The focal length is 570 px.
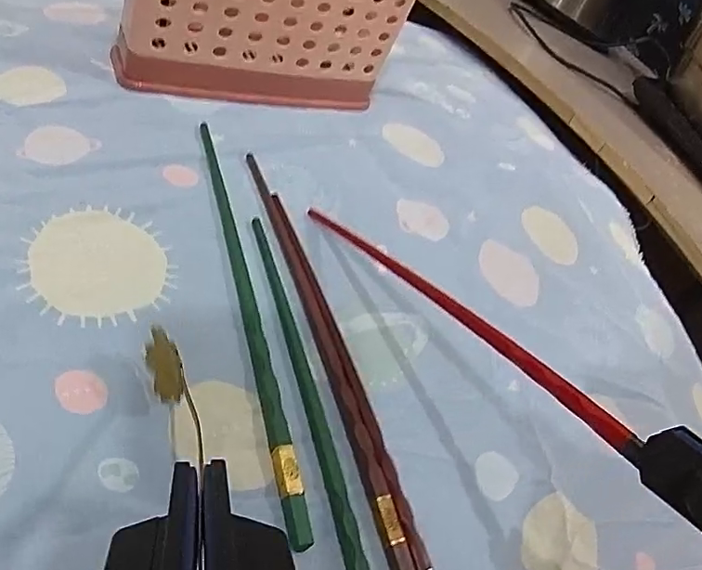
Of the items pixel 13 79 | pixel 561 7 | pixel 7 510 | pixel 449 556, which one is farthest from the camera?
pixel 561 7

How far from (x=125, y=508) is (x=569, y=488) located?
0.214 meters

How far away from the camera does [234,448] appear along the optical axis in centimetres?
20.5

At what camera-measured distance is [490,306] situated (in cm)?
32.6

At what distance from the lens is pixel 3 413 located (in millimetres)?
171

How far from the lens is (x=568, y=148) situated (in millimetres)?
580

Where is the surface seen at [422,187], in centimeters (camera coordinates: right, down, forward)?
(4.9, -6.4, 37.5)

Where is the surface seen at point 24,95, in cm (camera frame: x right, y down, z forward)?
(-18.3, -11.7, 28.2)

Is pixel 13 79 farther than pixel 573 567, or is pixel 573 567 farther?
pixel 13 79

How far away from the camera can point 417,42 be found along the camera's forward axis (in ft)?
1.898

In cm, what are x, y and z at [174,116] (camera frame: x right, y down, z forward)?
(-10.1, -10.2, 32.0)

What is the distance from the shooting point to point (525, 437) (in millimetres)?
273

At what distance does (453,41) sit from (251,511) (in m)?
0.601

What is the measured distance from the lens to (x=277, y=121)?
1.174 feet

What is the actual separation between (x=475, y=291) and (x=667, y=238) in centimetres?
33.5

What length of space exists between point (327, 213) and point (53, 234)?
147mm

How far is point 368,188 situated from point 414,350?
0.379 feet

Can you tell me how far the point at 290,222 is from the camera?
11.61 inches

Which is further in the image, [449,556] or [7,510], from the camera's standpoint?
[449,556]

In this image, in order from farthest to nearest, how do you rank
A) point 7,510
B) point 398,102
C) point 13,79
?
point 398,102
point 13,79
point 7,510

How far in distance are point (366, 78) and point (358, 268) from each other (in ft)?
0.574

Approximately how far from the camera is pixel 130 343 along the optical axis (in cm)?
21.3

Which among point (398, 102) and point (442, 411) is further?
point (398, 102)
